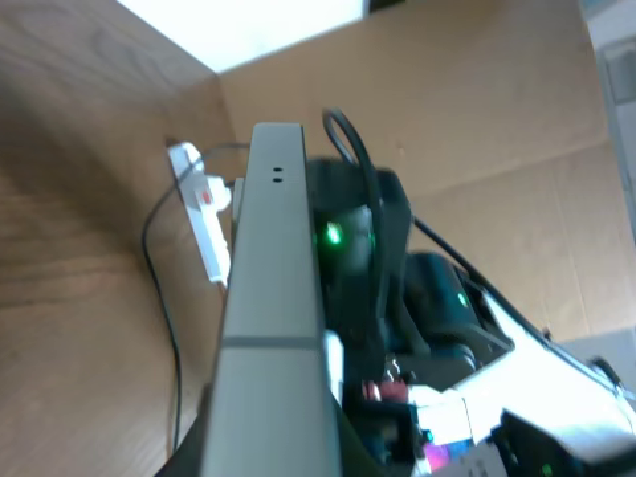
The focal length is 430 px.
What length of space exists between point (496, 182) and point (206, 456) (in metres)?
0.997

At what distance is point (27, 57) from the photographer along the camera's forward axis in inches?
14.14

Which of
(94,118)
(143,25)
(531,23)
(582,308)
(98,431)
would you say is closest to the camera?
(98,431)

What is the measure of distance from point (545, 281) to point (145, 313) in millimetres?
867

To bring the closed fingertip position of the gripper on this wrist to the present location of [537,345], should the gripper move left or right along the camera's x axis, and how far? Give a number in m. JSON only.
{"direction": "right", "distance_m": 0.157}

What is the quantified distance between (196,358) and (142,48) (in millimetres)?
462

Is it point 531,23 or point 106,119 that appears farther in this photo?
point 531,23

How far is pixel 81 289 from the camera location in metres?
0.350

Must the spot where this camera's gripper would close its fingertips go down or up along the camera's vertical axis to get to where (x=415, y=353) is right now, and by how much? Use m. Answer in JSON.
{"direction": "down", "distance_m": 0.032}

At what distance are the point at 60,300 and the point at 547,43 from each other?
3.303 feet

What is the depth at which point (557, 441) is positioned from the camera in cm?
33.4

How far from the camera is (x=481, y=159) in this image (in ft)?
3.156

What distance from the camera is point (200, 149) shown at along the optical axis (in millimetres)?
756

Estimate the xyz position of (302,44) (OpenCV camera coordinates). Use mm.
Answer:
(-37, -444, 983)

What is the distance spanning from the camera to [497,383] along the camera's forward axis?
0.937ft

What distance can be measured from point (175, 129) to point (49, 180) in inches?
13.55

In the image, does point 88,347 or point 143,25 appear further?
point 143,25

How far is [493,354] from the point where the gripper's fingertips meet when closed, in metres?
0.220

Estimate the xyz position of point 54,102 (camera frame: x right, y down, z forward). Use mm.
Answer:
(-246, -127, 381)

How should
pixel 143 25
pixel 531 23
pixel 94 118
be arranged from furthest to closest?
pixel 531 23 > pixel 143 25 > pixel 94 118

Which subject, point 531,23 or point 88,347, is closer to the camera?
point 88,347

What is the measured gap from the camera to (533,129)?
0.945m

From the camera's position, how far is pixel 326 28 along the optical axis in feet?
3.181

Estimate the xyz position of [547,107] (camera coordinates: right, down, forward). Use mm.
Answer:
(477, -273, 936)

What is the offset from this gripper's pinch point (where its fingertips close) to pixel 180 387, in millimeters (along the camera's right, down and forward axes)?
(-145, 133, 373)

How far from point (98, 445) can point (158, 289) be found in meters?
0.190

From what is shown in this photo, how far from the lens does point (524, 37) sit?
923mm
